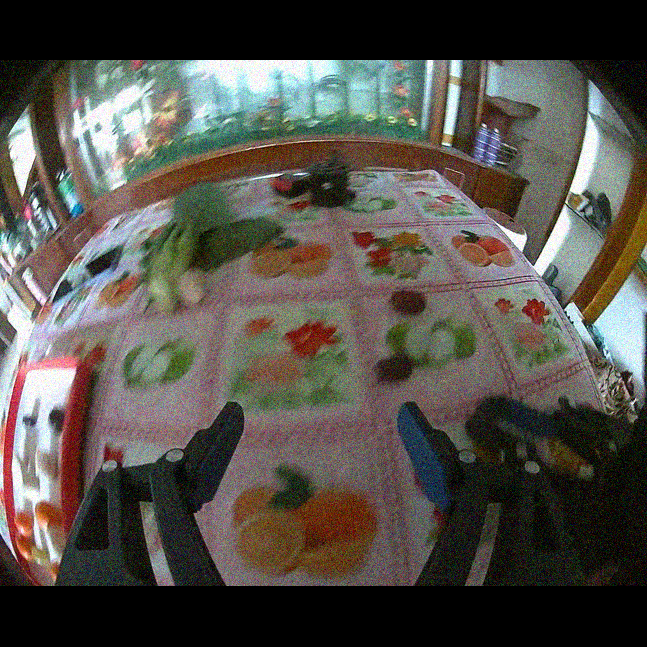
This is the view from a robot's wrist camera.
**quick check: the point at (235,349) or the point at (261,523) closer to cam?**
Looks like the point at (261,523).

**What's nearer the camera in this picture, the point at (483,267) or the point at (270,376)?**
The point at (270,376) is in front.

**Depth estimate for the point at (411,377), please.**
That's 17.5 centimeters.

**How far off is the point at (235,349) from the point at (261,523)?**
About 13.0 centimeters.

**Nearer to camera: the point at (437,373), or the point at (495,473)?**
The point at (495,473) is the nearer one.

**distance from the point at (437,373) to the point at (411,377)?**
About 2.3 centimeters.

